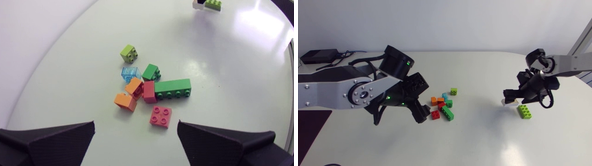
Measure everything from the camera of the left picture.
Q1. Does the red square brick at (x=161, y=117) measure less than 0.01 m from side to side? (Y/N)
A1. N

